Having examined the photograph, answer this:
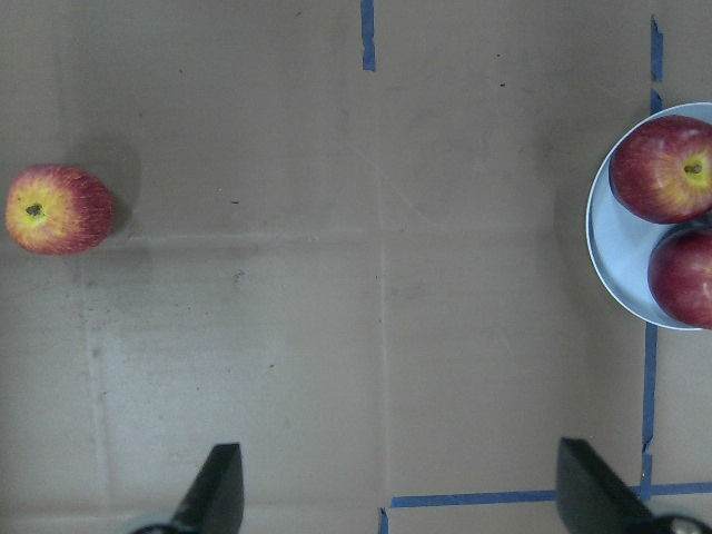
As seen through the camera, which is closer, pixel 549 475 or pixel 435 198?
pixel 435 198

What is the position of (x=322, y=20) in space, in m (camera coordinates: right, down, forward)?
(-0.029, -0.198, 0.414)

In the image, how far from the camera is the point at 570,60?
42.1cm

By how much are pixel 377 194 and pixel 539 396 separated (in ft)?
0.742

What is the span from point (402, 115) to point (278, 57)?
11.0cm

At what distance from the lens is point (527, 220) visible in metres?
0.436

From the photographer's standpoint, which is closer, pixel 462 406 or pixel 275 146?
pixel 275 146

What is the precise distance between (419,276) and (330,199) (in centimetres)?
9.9

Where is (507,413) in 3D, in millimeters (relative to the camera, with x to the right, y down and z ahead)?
(131, 129, 455)

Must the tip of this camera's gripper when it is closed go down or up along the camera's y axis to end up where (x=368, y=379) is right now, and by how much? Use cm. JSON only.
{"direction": "down", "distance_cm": 4.0}

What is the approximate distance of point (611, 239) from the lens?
43.2 centimetres

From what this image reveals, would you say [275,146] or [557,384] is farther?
[557,384]

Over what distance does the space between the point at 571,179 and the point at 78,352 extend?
0.442m

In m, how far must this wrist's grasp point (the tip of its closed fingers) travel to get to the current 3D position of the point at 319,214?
0.294

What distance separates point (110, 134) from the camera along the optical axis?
42.2 cm

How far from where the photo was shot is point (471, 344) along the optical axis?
44.7 centimetres

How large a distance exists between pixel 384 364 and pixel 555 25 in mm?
314

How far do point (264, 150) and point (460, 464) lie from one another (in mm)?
321

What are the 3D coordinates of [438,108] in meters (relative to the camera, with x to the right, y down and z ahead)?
(0.066, -0.130, 0.424)

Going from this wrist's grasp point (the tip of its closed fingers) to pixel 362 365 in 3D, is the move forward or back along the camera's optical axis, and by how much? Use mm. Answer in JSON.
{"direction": "forward", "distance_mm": 288}

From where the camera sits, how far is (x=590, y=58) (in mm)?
421

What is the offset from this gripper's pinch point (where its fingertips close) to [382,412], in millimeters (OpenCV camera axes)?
(9, 69, 293)

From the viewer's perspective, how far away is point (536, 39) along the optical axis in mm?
419

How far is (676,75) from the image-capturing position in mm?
424

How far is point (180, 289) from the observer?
1.436 feet
